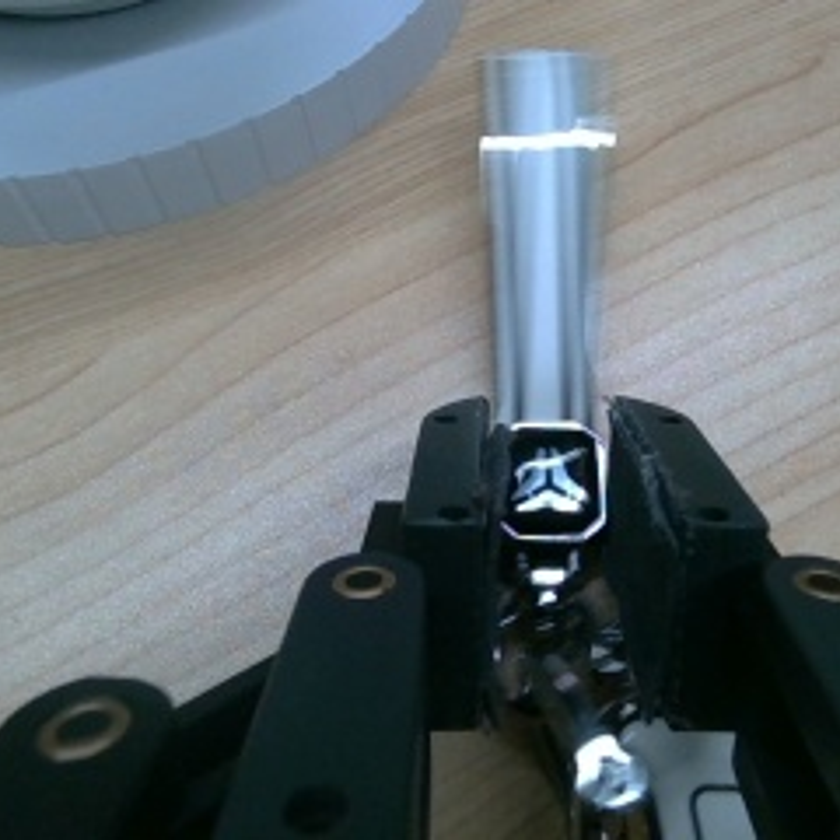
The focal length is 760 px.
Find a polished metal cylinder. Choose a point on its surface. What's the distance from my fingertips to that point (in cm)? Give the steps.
Where the fingertips would meet: pixel (541, 470), depth ≈ 11.4 cm
Polished metal cylinder: pixel (551, 138), depth ≈ 11.7 cm
Forward = object depth − fingertip depth = 11.7 − 11.4 = 0.3 cm
Right of the fingertips ≈ 0.2 cm
Down from the fingertips ≈ -5.1 cm
Distance = √(forward² + right² + down²) = √(0.3² + 0.2² + (-5.1)²) = 5.1 cm
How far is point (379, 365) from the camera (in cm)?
12.6
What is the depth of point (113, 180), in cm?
13.1
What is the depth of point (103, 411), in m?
0.122
